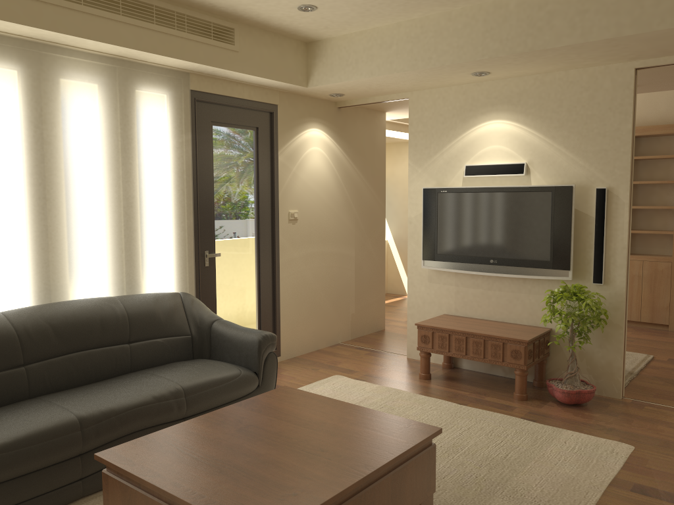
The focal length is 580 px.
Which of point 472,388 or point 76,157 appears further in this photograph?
point 472,388

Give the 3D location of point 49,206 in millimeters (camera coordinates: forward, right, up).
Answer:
(3870, -1905, 308)

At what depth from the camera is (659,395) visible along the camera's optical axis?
15.4ft

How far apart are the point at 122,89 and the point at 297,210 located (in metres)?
2.08

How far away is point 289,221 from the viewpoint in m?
5.70

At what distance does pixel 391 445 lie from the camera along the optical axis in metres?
2.60

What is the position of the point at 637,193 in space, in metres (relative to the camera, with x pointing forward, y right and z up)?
(7.35, 3.78, 0.74)

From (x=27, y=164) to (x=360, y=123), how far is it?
3.67 m

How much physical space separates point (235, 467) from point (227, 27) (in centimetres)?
350

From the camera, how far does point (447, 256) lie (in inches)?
210

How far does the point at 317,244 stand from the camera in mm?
6047

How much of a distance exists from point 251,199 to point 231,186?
26 centimetres

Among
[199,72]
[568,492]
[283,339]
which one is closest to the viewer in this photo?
[568,492]

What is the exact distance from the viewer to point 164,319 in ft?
13.6

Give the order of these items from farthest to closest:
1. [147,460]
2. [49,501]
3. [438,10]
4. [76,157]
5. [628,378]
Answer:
[628,378]
[438,10]
[76,157]
[49,501]
[147,460]

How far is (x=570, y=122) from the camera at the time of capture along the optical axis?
4681 mm

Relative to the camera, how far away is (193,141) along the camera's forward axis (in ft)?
15.6

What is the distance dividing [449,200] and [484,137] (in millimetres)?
628

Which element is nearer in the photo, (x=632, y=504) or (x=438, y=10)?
(x=632, y=504)

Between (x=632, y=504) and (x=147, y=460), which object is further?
(x=632, y=504)

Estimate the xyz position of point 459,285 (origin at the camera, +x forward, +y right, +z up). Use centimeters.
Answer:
(541, 113, -30)

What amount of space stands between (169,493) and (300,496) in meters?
0.49

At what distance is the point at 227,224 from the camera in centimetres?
517
